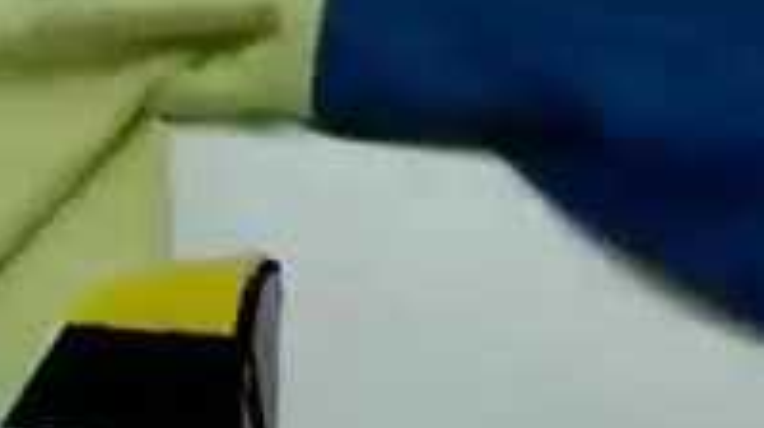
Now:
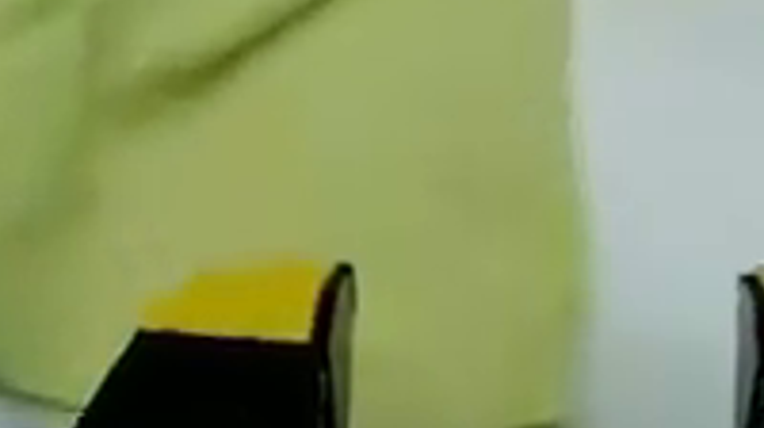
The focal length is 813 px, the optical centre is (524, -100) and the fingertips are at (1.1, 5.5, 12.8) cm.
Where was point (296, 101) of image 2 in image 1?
[10, 325]
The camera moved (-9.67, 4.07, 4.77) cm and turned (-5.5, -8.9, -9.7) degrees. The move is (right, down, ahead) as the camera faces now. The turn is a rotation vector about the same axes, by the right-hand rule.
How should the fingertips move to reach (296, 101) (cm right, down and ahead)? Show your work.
Match in image 1: (10, 325)
Lens distortion: too large to triangulate
Depth by eye ≈ 18.4 cm
Right of the camera ≈ -5.4 cm
Down from the camera ≈ 4.8 cm
Offset = (right, down, depth) - fingertips = (-5.4, 4.8, 18.4) - (1.1, 5.5, 12.8) = (-6.5, -0.7, 5.6) cm
Would the fingertips close on that exact spot? no
